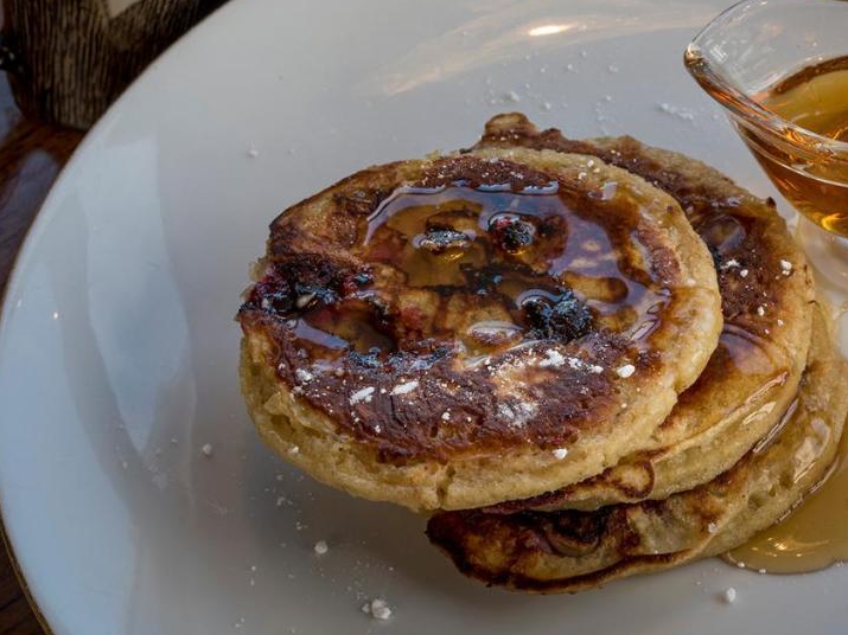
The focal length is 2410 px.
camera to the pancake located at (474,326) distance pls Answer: 46.9 centimeters.
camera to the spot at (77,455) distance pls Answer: 48.5 centimeters.
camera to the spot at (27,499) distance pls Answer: 47.3 centimeters.
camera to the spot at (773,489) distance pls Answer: 47.7 centimeters.
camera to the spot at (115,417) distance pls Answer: 49.3 centimeters.
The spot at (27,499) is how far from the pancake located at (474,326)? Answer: 9.5 centimeters.
